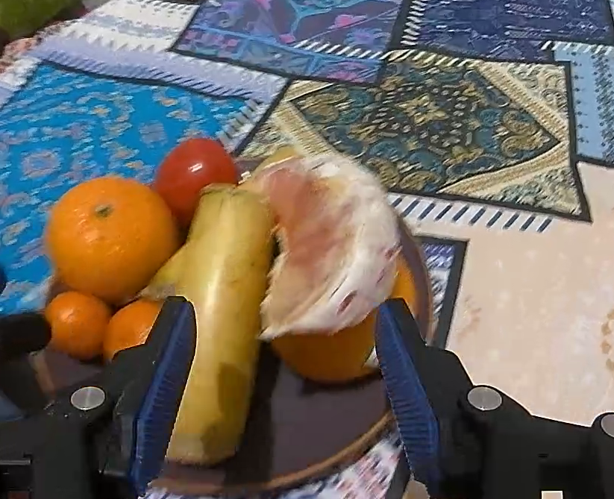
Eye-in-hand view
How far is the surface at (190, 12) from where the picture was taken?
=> 41.7 cm
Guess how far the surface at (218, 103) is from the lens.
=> 36.2 cm
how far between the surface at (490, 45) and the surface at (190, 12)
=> 29.7 cm
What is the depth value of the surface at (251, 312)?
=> 16.9 cm
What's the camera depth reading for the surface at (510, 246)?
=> 23.5 cm
